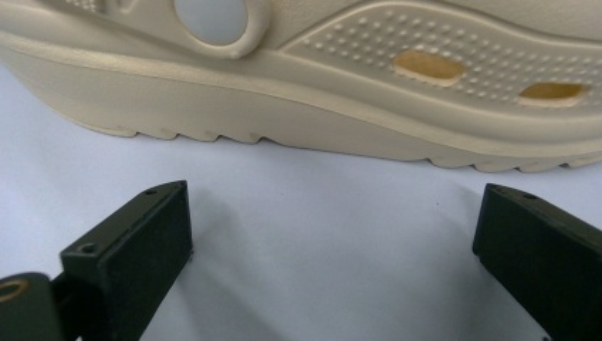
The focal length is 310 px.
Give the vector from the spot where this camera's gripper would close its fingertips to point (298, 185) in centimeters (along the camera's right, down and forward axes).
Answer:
(-0.9, -0.3, 0.5)

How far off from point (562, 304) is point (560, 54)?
6.0cm

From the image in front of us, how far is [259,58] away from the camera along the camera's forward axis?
86 millimetres

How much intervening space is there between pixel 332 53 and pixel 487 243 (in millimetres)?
67

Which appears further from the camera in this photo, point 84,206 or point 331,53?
point 84,206

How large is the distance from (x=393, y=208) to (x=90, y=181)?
0.376 feet

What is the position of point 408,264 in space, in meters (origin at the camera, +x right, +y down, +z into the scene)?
(0.037, 0.032, 0.104)

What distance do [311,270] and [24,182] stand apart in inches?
4.43

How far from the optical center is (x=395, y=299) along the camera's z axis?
0.325ft

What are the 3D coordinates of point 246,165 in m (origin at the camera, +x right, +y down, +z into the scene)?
(-0.021, -0.002, 0.120)

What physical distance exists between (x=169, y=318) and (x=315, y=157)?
0.242 ft

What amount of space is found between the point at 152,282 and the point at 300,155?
7.0 centimetres

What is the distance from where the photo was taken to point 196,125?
11.3 centimetres

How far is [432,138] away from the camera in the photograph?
10.4 cm

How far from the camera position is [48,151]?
0.122m

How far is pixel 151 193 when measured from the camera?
0.078 meters

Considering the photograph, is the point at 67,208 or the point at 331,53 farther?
the point at 67,208

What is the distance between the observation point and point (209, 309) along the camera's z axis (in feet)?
0.321

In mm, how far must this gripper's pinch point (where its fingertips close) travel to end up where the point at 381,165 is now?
27

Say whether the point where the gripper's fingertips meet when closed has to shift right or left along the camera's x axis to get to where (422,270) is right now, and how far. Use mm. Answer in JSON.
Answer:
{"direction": "right", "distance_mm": 32}

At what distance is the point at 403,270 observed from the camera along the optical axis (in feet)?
0.338

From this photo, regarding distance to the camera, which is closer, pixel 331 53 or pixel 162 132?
pixel 331 53

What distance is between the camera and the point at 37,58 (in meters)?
0.093

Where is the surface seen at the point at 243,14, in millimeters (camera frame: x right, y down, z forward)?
(-14, -38, 75)

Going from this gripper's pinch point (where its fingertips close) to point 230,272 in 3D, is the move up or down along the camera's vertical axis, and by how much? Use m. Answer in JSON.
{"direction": "down", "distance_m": 0.025}
